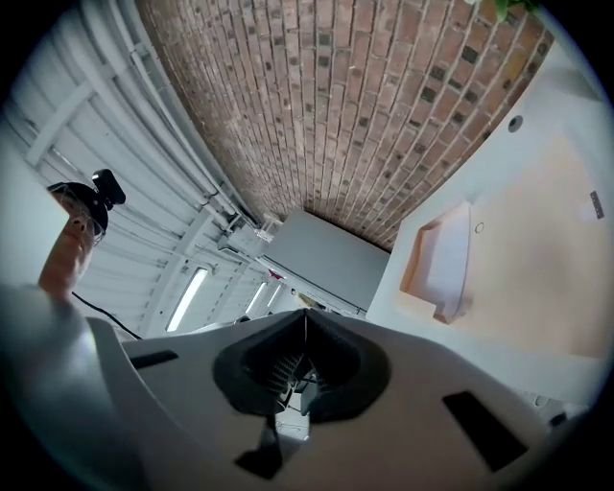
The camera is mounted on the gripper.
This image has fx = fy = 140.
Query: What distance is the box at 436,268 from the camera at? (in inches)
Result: 13.0 in
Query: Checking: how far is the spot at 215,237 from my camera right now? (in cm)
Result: 241.9 cm
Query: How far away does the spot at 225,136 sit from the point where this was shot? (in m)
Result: 0.879 m
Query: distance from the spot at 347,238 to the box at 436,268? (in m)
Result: 0.811 m
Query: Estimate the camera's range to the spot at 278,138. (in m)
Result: 0.716 m
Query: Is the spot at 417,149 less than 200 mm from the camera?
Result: no
